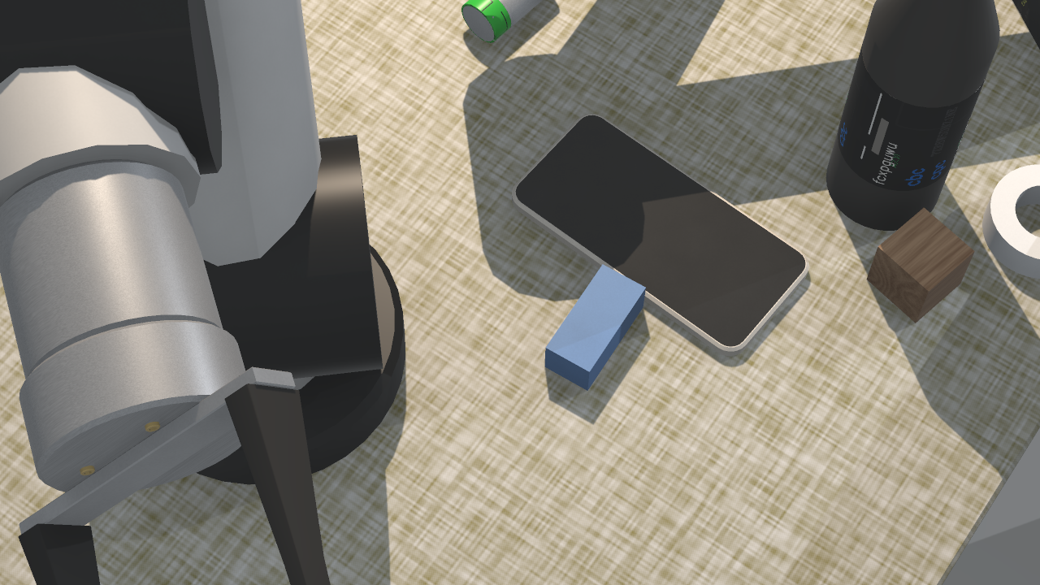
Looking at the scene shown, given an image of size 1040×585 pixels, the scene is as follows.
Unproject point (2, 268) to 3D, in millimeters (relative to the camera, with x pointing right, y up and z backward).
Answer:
(-179, 8, -673)

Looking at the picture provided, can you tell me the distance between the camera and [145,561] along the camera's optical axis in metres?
0.921

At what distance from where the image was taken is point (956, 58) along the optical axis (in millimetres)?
882

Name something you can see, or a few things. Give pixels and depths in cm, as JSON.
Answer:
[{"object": "phone", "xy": [661, 233], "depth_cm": 99.9}]

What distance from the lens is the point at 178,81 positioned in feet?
2.231

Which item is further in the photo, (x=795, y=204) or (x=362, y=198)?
(x=795, y=204)

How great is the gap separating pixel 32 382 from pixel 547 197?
1.351 feet

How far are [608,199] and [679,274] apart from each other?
0.056m

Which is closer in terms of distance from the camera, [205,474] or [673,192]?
[205,474]

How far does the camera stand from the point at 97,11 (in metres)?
0.672

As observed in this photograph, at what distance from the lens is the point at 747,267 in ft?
3.249

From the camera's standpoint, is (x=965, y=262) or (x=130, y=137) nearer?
(x=130, y=137)

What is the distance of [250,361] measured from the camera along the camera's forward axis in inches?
33.86

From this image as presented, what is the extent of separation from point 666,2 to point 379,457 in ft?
1.026

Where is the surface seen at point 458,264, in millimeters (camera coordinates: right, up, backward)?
(-31, 14, -999)

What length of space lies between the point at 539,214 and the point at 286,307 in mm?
201

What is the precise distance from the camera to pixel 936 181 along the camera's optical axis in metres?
0.979

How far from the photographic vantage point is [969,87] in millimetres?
903
